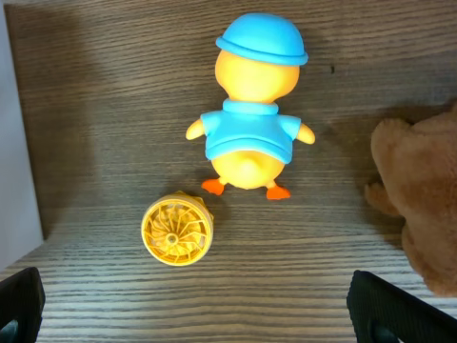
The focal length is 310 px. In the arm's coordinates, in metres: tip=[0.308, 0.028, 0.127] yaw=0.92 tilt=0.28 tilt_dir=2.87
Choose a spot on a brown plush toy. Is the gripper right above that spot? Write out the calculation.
Brown plush toy: pixel (439, 156)
Going straight down, the gripper lands at: (218, 187)
Offset right in the picture ≈ 0.111 m
Offset up in the picture ≈ 0.032 m
Picture right, in the arm's axes = (cos(yaw), sin(yaw)) = (cos(0.92), sin(0.92)) = (0.606, 0.796)
Picture up, in the arm's axes = (-sin(yaw), cos(yaw)) = (-0.796, 0.606)
Move = offset right * picture right + offset up * picture up = 0.111 * (0.606, 0.796) + 0.032 * (-0.796, 0.606) = (0.042, 0.108) m
New position = tip + move = (0.308, 0.028) + (0.042, 0.108) = (0.350, 0.136) m
Distance to move = sqrt(0.042^2 + 0.108^2) = 0.116 m
Lined up (within 0.02 m)? 0.116 >= 0.02, so no
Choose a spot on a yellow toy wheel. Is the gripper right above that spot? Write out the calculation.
Yellow toy wheel: pixel (178, 218)
Going straight down, the gripper lands at: (218, 187)
Offset right in the picture ≈ -0.026 m
Offset up in the picture ≈ -0.020 m
Picture right, in the arm's axes = (cos(yaw), sin(yaw)) = (cos(0.92), sin(0.92)) = (0.606, 0.796)
Picture up, in the arm's axes = (-sin(yaw), cos(yaw)) = (-0.796, 0.606)
Move = offset right * picture right + offset up * picture up = -0.026 * (0.606, 0.796) + (-0.020) * (-0.796, 0.606) = (0.000, -0.033) m
New position = tip + move = (0.308, 0.028) + (0.000, -0.033) = (0.308, -0.005) m
Distance to move = sqrt(0.000^2 + (-0.033)^2) = 0.033 m
Lined up (within 0.02 m)? 0.033 >= 0.02, so no
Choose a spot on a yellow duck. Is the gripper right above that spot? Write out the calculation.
Yellow duck: pixel (250, 133)
Going straight down, the gripper lands at: (218, 187)
Offset right in the picture ≈ 0.021 m
Offset up in the picture ≈ 0.041 m
Picture right, in the arm's axes = (cos(yaw), sin(yaw)) = (cos(0.92), sin(0.92)) = (0.606, 0.796)
Picture up, in the arm's axes = (-sin(yaw), cos(yaw)) = (-0.796, 0.606)
Move = offset right * picture right + offset up * picture up = 0.021 * (0.606, 0.796) + 0.041 * (-0.796, 0.606) = (-0.020, 0.042) m
New position = tip + move = (0.308, 0.028) + (-0.020, 0.042) = (0.288, 0.070) m
Distance to move = sqrt((-0.020)^2 + 0.042^2) = 0.047 m
Lined up (within 0.02 m)? 0.047 >= 0.02, so no
